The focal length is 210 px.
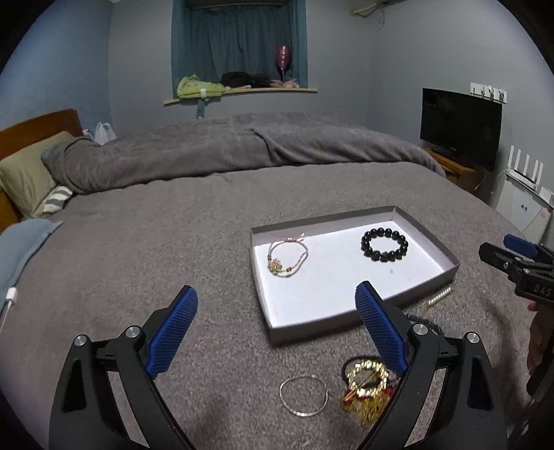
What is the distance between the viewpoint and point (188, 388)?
15.8 centimetres

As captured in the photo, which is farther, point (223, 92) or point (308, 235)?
point (223, 92)

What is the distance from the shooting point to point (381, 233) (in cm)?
34.8

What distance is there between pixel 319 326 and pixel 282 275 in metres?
0.109

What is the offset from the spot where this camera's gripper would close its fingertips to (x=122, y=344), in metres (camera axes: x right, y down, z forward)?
(-0.057, 0.008, -0.075)

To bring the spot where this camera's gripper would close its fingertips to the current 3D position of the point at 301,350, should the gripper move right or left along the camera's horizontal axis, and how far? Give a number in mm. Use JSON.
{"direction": "right", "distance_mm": 25}

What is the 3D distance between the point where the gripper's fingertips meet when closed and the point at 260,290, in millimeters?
121

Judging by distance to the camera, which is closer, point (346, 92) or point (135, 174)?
point (135, 174)

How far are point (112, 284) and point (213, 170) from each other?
0.503 metres

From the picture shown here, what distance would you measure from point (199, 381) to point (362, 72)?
111.92 inches

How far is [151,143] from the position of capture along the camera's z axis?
83.4cm

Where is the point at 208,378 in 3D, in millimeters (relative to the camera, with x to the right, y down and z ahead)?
(-70, 154, 171)

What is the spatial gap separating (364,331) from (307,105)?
2.348 meters

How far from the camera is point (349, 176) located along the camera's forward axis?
614 mm

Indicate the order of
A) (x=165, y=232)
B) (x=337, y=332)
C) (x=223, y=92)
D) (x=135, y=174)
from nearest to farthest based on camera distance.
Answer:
1. (x=337, y=332)
2. (x=165, y=232)
3. (x=135, y=174)
4. (x=223, y=92)

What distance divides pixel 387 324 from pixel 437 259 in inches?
12.00

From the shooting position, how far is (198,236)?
39.2 cm

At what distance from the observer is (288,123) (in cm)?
103.5

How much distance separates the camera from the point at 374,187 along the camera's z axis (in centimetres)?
54.2

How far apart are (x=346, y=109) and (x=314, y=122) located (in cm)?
142.9

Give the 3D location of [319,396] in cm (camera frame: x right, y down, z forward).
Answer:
(3.9, 15.7, 15.1)

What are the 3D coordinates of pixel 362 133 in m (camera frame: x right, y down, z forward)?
(0.341, -0.378, 0.743)

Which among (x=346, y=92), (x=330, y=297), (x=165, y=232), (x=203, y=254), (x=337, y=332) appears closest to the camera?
(x=337, y=332)

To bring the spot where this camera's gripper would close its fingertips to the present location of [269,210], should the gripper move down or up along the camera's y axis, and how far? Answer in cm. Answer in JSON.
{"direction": "up", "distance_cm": 7.4}

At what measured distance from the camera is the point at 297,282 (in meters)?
0.282

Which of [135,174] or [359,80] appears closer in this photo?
[135,174]

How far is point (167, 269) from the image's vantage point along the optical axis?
316 millimetres
